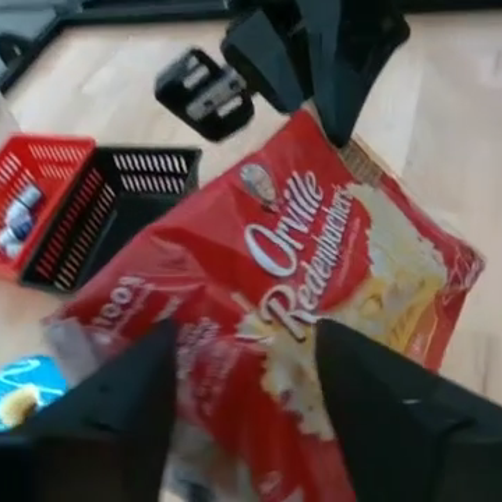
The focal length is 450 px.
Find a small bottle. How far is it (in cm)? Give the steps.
Pixel: (27, 200)
Opposite edges: (7, 222), (37, 188)
Apparent size = sqrt((37 - 7)^2 + (222 - 188)^2) = 45 px
True size: about 4.6 cm
Distance = focal length * true size / apparent size = 450 * 4.6 / 45 = 46.0 cm
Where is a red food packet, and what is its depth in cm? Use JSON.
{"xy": [325, 255], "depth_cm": 14.2}
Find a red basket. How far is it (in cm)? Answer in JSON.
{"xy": [39, 161], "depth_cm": 48.3}
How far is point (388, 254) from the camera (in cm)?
15.5
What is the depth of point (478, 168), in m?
0.371
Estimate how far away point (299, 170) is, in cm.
15.2
